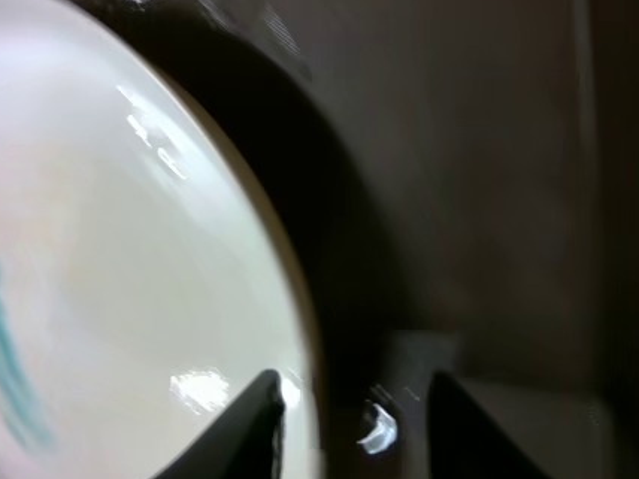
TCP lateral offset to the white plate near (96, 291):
7.3 cm left.
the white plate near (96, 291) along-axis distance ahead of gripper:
4.2 cm.
